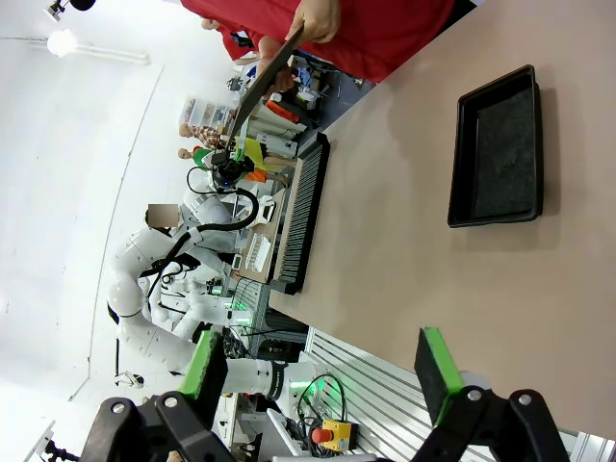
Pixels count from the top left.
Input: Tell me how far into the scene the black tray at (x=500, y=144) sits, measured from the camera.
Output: Close to 0.38 m.
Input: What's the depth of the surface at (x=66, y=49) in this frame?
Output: Somewhere near 2.70 m.
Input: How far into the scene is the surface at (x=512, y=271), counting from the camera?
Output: 0.33 m.
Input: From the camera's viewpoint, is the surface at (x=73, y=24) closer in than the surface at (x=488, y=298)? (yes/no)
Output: No.
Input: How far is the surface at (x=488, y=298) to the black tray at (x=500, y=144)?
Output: Straight line: 0.19 m.
